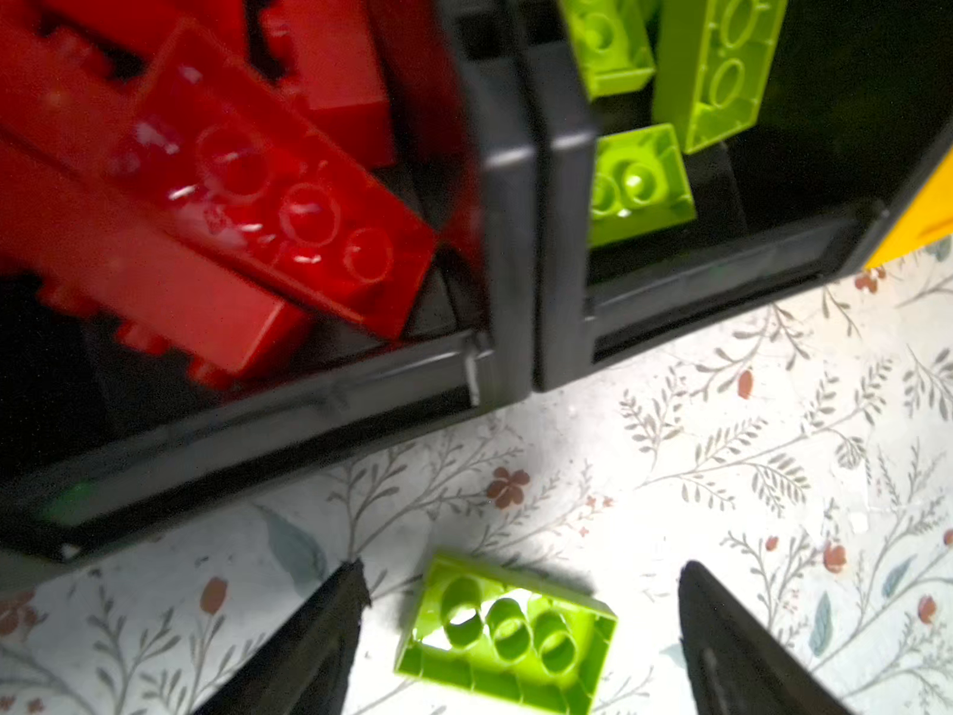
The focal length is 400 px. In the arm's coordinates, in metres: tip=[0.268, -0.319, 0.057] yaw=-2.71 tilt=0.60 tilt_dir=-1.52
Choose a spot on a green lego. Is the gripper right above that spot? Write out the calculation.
Green lego: pixel (508, 636)
Spot straight below the gripper: (487, 527)
Error right in the picture: about 0.005 m
Error up in the picture: about -0.030 m
Picture right, in the arm's axes = (cos(yaw), sin(yaw)) = (cos(-2.71), sin(-2.71)) = (-0.908, -0.418)
Picture up, in the arm's axes = (-sin(yaw), cos(yaw)) = (0.418, -0.908)
Move = error right * picture right + error up * picture up = 0.005 * (-0.908, -0.418) + (-0.030) * (0.418, -0.908) = (-0.017, 0.025) m
Goal = tip + move = (0.268, -0.319) + (-0.017, 0.025) = (0.251, -0.294) m
Distance to move = sqrt((-0.017)^2 + 0.025^2) = 0.030 m
Lined up (within 0.02 m)? 0.030 >= 0.02, so no
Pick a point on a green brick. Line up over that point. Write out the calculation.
Green brick: pixel (643, 197)
Spot straight below the gripper: (487, 527)
Error right in the picture: about 0.052 m
Error up in the picture: about 0.105 m
Picture right, in the arm's axes = (cos(yaw), sin(yaw)) = (cos(-2.71), sin(-2.71)) = (-0.908, -0.418)
Picture up, in the arm's axes = (-sin(yaw), cos(yaw)) = (0.418, -0.908)
Move = error right * picture right + error up * picture up = 0.052 * (-0.908, -0.418) + 0.105 * (0.418, -0.908) = (-0.003, -0.117) m
Goal = tip + move = (0.268, -0.319) + (-0.003, -0.117) = (0.265, -0.436) m
Distance to move = sqrt((-0.003)^2 + (-0.117)^2) = 0.117 m
Lined up before moving (within 0.02 m)? 0.117 >= 0.02, so no
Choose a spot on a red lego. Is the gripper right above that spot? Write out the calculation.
Red lego: pixel (250, 336)
Spot straight below the gripper: (487, 527)
Error right in the picture: about -0.061 m
Error up in the picture: about 0.054 m
Picture right, in the arm's axes = (cos(yaw), sin(yaw)) = (cos(-2.71), sin(-2.71)) = (-0.908, -0.418)
Picture up, in the arm's axes = (-sin(yaw), cos(yaw)) = (0.418, -0.908)
Move = error right * picture right + error up * picture up = -0.061 * (-0.908, -0.418) + 0.054 * (0.418, -0.908) = (0.078, -0.024) m
Goal = tip + move = (0.268, -0.319) + (0.078, -0.024) = (0.346, -0.343) m
Distance to move = sqrt(0.078^2 + (-0.024)^2) = 0.082 m
Lined up (within 0.02 m)? 0.082 >= 0.02, so no
